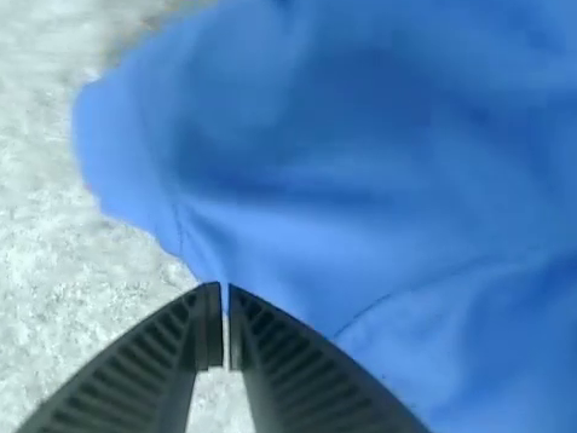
The range from the camera to the spot at pixel x=483, y=138 is 16.0 cm.
In this image, the depth of the spot at pixel x=553, y=59 is roughly 15.5 cm.
The camera depth at the spot at pixel x=341, y=400 is 9.3 cm.
